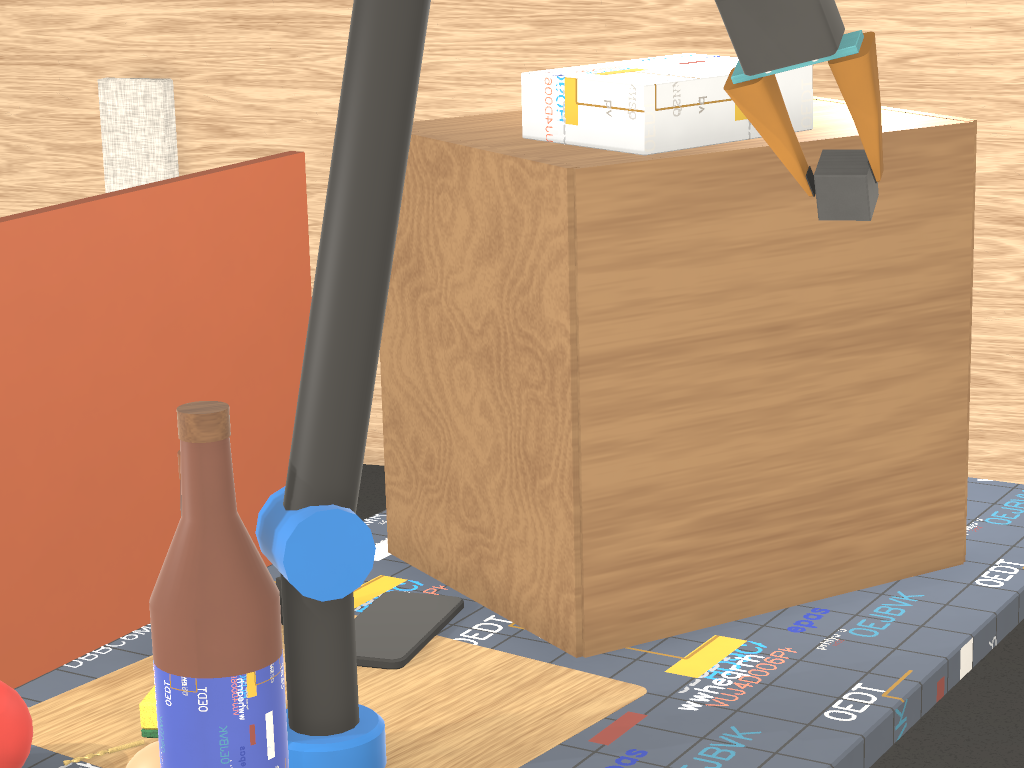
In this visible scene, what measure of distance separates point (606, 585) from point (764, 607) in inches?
6.25

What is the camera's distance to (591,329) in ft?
5.39

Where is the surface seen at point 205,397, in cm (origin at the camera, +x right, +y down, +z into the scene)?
(-32.6, 1.4, 236.5)

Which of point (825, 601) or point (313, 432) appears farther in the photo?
point (825, 601)

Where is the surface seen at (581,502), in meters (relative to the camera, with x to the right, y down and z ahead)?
(0.052, 0.089, 1.672)

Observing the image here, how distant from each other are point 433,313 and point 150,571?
25.18 inches

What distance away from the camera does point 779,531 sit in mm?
1777

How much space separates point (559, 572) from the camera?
170.5 centimetres

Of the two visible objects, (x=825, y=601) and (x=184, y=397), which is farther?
(x=184, y=397)

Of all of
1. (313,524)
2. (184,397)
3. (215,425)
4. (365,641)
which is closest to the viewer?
(215,425)

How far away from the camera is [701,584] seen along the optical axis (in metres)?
1.75

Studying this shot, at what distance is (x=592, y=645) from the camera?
170.3 centimetres

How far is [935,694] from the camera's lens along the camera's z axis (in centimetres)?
166.6

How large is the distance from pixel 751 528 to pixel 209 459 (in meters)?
0.62

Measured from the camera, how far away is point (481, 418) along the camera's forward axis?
1776 mm

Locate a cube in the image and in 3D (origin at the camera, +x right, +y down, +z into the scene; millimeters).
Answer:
(845, 186), at (231, -137, 1539)

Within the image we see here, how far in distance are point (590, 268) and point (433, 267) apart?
0.700 ft

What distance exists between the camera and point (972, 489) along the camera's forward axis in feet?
6.88
